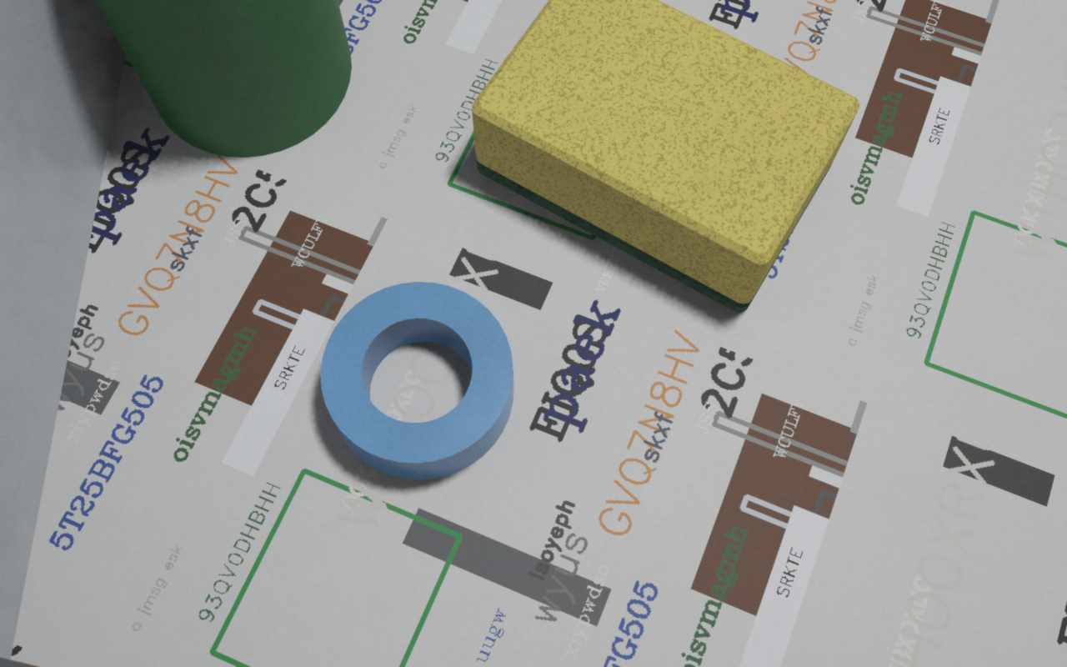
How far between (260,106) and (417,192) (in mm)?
56

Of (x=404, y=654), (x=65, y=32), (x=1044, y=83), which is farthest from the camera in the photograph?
(x=1044, y=83)

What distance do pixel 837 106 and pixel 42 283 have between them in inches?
9.39

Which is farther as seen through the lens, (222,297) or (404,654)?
(222,297)

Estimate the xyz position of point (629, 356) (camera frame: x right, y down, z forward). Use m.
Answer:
(0.030, 0.007, 0.351)

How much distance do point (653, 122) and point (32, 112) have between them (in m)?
0.177

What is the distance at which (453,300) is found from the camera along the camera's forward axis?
1.107ft

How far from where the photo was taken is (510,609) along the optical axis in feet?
1.061

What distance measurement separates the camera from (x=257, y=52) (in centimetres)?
33.0

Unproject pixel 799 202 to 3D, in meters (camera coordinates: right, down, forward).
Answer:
(0.077, -0.038, 0.329)

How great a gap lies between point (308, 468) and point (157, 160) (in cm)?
11.8

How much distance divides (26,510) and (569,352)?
0.164 metres

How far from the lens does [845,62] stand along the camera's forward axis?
391mm

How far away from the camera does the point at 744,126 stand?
1.105ft

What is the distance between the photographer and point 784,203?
0.328 metres

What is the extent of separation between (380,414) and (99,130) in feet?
0.458

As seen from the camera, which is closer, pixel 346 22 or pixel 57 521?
pixel 57 521

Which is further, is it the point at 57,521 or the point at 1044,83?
the point at 1044,83

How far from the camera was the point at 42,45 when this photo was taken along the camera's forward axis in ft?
1.073

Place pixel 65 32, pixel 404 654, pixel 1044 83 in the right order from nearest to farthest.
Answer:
pixel 404 654 → pixel 65 32 → pixel 1044 83

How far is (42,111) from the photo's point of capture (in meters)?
0.329

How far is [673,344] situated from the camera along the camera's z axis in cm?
35.3

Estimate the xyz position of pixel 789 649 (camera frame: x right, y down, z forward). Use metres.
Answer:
(0.072, 0.088, 0.319)
